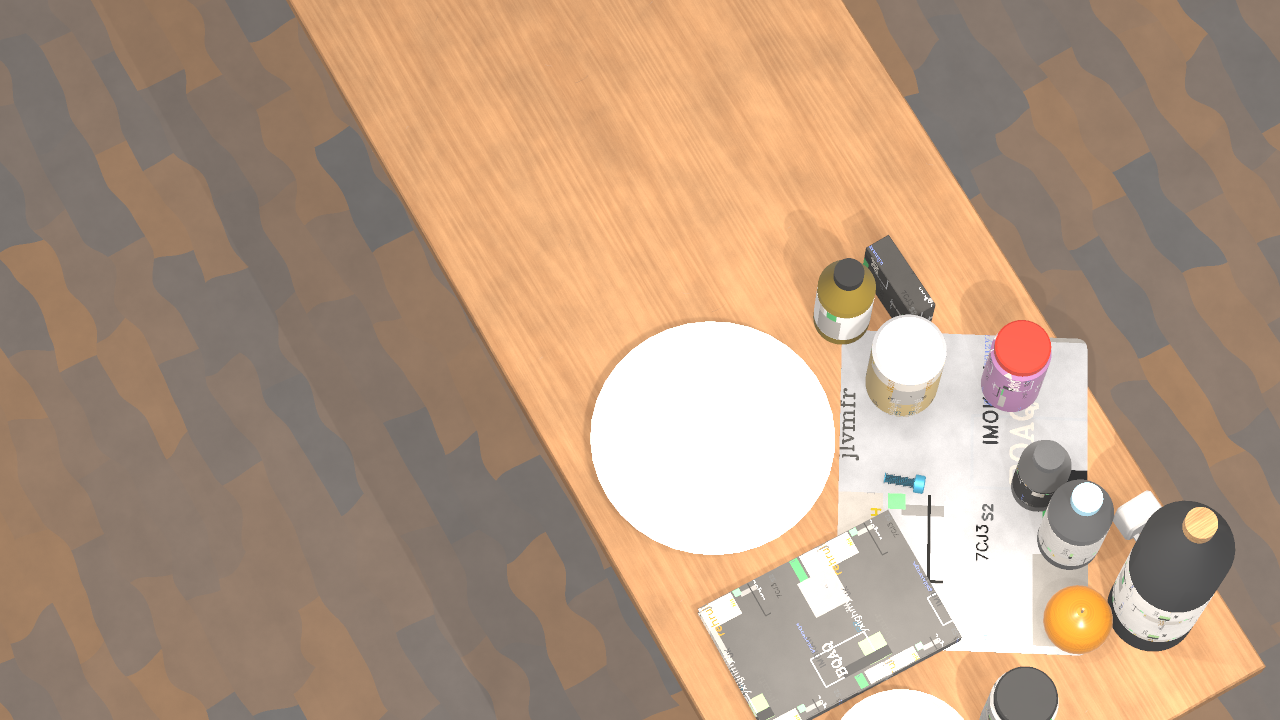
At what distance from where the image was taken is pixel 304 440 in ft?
13.34

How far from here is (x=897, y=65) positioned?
4.23 metres

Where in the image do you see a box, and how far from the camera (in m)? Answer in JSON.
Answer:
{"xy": [897, 281], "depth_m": 3.278}

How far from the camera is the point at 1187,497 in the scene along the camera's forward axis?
4041mm

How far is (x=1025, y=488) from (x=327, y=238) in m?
1.24

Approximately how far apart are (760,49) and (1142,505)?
636 millimetres

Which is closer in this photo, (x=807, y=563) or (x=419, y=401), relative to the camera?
(x=807, y=563)

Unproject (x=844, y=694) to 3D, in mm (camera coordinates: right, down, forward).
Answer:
(201, 329, 3201)

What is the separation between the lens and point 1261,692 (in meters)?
3.96

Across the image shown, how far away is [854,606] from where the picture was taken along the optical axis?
3230mm

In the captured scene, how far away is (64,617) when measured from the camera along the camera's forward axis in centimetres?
399.3

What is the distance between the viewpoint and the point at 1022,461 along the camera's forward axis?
3211 millimetres

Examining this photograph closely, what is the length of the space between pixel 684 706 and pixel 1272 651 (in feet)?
2.37

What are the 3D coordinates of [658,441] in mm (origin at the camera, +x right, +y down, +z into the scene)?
(19, 83, 3299)

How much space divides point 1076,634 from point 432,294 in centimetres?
122.4

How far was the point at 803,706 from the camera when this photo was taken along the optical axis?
10.490ft

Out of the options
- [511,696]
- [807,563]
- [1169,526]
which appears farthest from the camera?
[511,696]

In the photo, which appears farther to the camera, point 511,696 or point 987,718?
point 511,696
